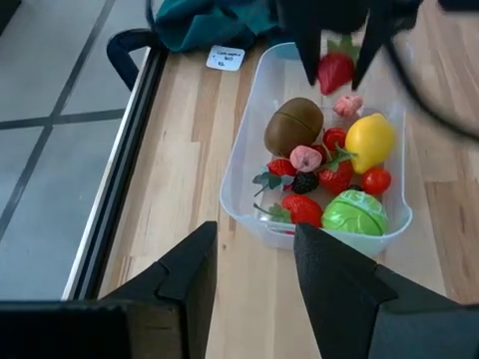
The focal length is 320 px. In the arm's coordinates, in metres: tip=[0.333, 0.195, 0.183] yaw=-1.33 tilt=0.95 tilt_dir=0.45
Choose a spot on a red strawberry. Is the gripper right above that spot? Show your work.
Red strawberry: at (335, 73)
Going straight down, the gripper lands at: (313, 327)
Gap right in the picture ≈ 0.050 m
Gap up in the picture ≈ 0.164 m
Picture right, in the arm's axes = (cos(yaw), sin(yaw)) = (cos(-1.33), sin(-1.33)) = (0.238, -0.971)
Picture up, in the arm's axes = (-sin(yaw), cos(yaw)) = (0.971, 0.238)
Move = gap right × picture right + gap up × picture up = 0.050 × (0.238, -0.971) + 0.164 × (0.971, 0.238) = (0.171, -0.010) m
Goal = tip + move = (0.333, 0.195) + (0.171, -0.010) = (0.504, 0.185) m
Length of the move = √(0.171² + (-0.010)²) = 0.171 m
Lined up (within 0.02 m)? 0.171 ≥ 0.02, so no
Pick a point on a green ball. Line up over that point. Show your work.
Green ball: at (354, 211)
Going straight down, the gripper lands at: (313, 327)
Gap right in the picture ≈ 0.046 m
Gap up in the picture ≈ 0.070 m
Picture right, in the arm's axes = (cos(yaw), sin(yaw)) = (cos(-1.33), sin(-1.33)) = (0.238, -0.971)
Picture up, in the arm's axes = (-sin(yaw), cos(yaw)) = (0.971, 0.238)
Move = gap right × picture right + gap up × picture up = 0.046 × (0.238, -0.971) + 0.070 × (0.971, 0.238) = (0.079, -0.028) m
Goal = tip + move = (0.333, 0.195) + (0.079, -0.028) = (0.412, 0.167) m
Length of the move = √(0.079² + (-0.028)²) = 0.084 m
Lined up already (within 0.02 m)? 0.084 ≥ 0.02, so no
